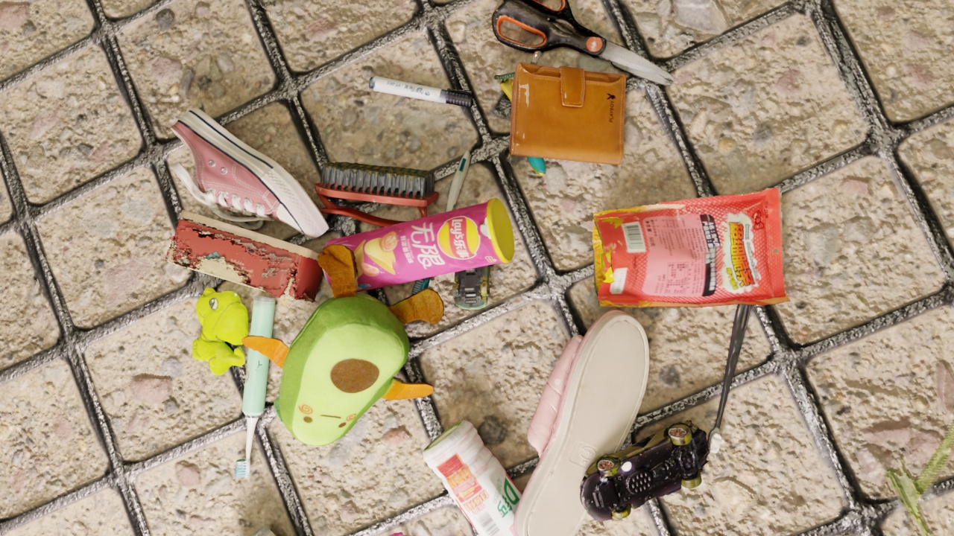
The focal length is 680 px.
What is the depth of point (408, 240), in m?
0.736
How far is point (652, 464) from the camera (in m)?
0.716
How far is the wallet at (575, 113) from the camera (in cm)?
78.3
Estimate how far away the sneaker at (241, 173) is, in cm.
81.1
